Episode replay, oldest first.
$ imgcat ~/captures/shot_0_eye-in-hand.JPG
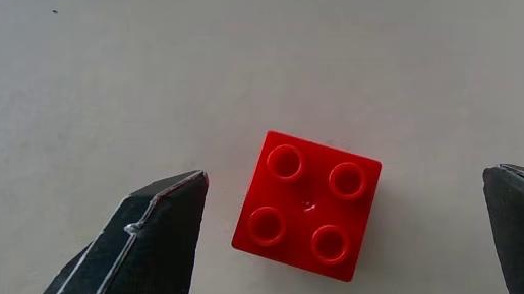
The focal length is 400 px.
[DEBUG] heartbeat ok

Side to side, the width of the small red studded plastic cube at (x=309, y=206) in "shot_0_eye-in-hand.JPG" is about 3.2cm.
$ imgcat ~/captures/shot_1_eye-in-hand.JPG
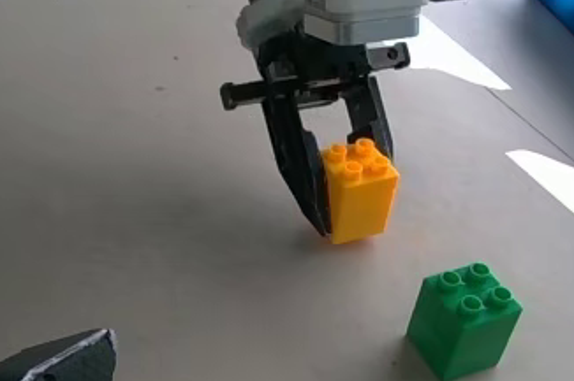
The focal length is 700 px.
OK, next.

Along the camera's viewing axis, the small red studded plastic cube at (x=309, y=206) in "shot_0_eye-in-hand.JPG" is 10.4cm out.
